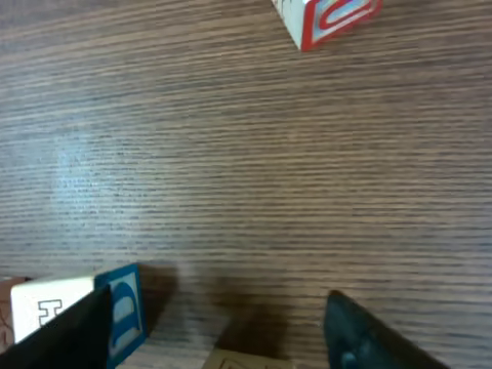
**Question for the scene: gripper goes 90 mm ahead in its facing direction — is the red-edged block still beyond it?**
No.

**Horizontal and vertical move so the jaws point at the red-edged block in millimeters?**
Right: 32 mm, up: 75 mm.

